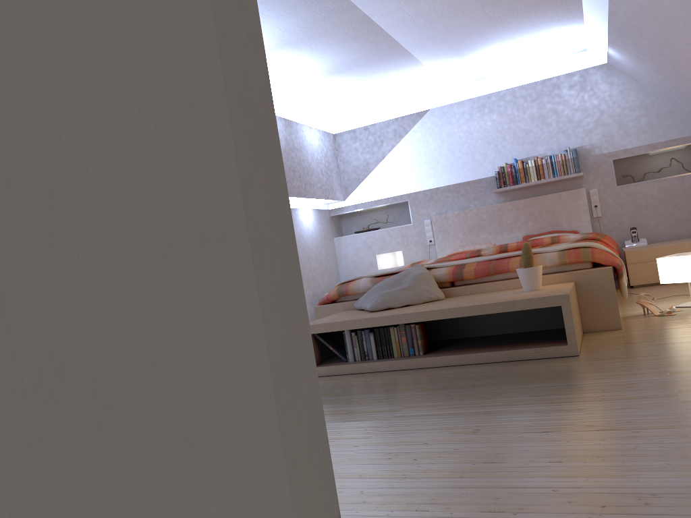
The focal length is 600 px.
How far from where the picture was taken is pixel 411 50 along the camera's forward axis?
17.3 ft

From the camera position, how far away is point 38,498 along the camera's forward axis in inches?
63.4

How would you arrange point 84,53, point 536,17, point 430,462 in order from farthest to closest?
point 536,17 → point 430,462 → point 84,53

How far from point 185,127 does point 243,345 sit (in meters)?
0.51

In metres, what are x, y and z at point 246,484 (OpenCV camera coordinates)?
(-0.22, 0.51, 1.34)

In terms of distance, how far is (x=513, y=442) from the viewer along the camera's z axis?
1.84 metres

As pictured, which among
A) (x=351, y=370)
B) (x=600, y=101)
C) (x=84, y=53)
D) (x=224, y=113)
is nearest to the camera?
(x=224, y=113)

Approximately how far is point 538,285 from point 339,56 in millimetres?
2842

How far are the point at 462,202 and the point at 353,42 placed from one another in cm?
254

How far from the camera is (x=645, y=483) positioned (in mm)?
1413

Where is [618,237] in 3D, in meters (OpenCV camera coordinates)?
(2.80, -0.22, 6.13)

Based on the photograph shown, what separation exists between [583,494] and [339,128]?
20.6 feet

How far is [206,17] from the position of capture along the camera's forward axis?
1.31 meters

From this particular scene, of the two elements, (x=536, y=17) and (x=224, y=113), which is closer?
(x=224, y=113)

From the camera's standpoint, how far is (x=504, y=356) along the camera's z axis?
9.95 feet

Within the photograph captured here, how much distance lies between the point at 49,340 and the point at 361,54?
421 cm

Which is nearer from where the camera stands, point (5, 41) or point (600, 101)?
point (5, 41)

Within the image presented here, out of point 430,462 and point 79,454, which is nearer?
point 79,454

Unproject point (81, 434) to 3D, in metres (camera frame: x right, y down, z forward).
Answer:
(-0.68, 0.45, 1.53)

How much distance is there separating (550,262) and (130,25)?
2873 millimetres

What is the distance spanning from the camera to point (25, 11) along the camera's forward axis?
60.1 inches

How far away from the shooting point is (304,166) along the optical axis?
6447 millimetres

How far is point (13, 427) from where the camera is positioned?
1.63 metres
